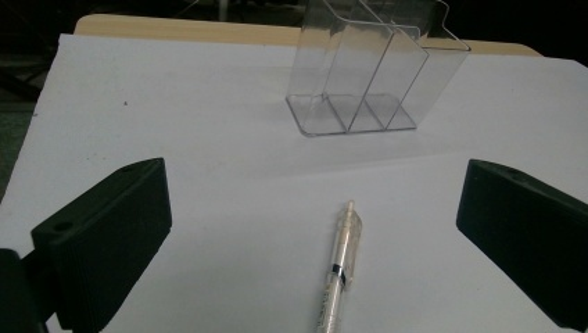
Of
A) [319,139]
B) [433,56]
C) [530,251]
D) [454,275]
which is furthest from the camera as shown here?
[319,139]

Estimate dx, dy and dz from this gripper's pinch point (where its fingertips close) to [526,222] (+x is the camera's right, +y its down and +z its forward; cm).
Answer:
(4.7, 0.6, -4.0)

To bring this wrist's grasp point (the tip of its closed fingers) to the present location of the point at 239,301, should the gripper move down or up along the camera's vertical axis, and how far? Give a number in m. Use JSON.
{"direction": "down", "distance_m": 0.066}

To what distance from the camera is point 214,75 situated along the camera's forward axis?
11.66 inches

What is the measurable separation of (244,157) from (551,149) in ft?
1.112

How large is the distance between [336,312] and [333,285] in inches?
0.60

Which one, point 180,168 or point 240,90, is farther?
point 240,90

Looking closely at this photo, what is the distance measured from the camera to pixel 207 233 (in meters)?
0.187

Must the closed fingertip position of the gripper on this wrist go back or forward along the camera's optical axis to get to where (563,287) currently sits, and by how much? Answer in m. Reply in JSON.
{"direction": "back", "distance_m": 0.048}

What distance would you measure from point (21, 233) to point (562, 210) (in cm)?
23.2

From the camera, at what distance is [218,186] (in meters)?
0.211

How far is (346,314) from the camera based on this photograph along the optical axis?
17.1 centimetres

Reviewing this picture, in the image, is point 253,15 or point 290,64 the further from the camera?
point 253,15

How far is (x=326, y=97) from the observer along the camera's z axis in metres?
0.238

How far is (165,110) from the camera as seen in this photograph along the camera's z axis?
25.0 centimetres

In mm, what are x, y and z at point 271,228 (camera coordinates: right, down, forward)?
(-15, 40, 198)

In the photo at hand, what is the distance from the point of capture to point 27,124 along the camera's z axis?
1.000 metres

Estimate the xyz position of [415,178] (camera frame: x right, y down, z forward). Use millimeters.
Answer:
(104, 10, 257)

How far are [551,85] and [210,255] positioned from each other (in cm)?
54.6

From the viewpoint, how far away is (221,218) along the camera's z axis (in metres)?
0.195

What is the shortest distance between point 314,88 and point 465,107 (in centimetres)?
21.6

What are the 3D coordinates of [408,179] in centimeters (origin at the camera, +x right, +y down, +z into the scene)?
(9.6, 1.1, 25.4)

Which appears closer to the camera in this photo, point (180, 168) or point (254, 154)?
point (180, 168)

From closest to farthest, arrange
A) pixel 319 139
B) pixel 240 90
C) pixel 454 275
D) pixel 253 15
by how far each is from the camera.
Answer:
1. pixel 454 275
2. pixel 319 139
3. pixel 240 90
4. pixel 253 15

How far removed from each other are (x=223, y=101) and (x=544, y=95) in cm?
44.7

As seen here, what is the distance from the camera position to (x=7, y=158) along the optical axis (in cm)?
90.5

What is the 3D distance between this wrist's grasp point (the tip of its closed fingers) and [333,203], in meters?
0.112
